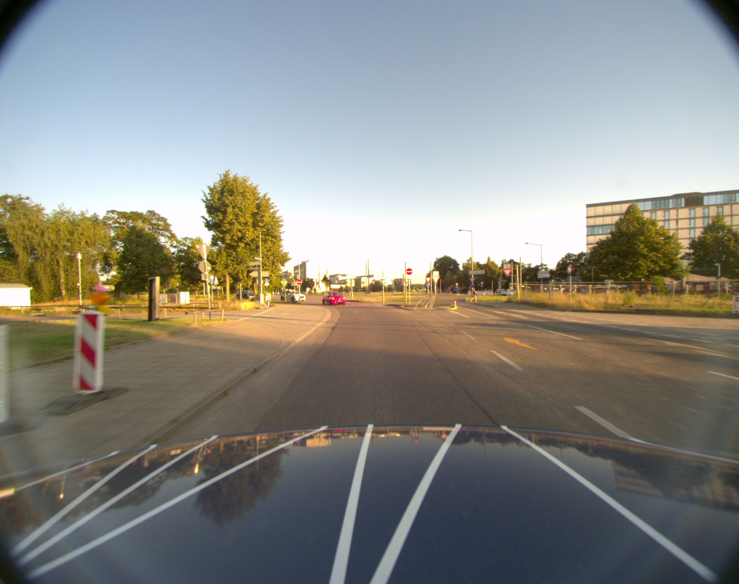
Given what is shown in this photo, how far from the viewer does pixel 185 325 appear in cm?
1116

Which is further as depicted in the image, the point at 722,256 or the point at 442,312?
the point at 722,256

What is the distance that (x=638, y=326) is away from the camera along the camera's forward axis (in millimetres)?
11192

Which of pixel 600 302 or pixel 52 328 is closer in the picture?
pixel 52 328

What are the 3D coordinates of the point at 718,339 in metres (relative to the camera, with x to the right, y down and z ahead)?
(11.23, 1.44, 8.39)

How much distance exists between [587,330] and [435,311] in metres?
9.27

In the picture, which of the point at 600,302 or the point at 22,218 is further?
the point at 22,218

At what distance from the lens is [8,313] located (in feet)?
67.2

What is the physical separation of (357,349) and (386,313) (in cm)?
1026

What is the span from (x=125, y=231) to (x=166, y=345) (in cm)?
4343

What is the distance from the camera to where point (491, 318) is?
14.3m

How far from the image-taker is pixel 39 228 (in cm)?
2797

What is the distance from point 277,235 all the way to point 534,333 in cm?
2302

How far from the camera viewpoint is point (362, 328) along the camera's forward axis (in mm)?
11070

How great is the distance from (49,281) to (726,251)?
284ft

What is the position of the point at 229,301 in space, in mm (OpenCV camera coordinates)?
(-13139, 625, 24124)

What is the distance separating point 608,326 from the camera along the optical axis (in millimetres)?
11337

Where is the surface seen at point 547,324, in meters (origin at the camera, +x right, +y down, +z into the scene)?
(8.08, 1.33, 11.87)

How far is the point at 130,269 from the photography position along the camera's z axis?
30.6 meters

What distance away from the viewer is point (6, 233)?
103ft

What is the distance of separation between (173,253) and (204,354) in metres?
46.2

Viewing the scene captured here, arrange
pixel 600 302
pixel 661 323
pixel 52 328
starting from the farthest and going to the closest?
pixel 600 302
pixel 661 323
pixel 52 328

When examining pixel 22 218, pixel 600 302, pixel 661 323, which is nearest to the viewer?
pixel 661 323
